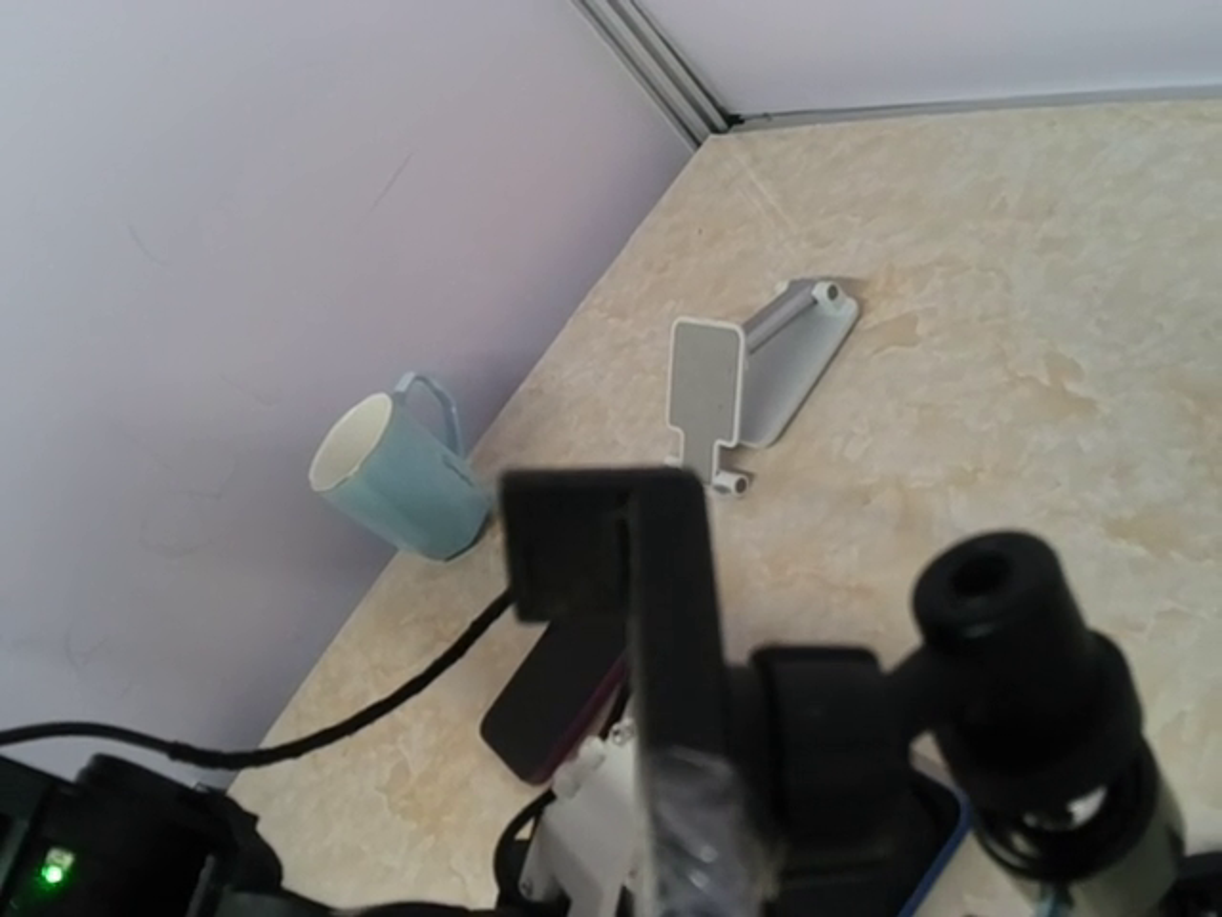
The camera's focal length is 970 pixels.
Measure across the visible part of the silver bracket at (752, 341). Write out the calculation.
Actual size ~ 12.5 cm
Edge pixels: (679, 452), (792, 282)
Size in the image = sqrt((792 - 679)**2 + (452 - 282)**2) = 204 px
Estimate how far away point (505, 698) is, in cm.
55.4
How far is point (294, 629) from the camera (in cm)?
77.3
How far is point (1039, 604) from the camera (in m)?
0.110
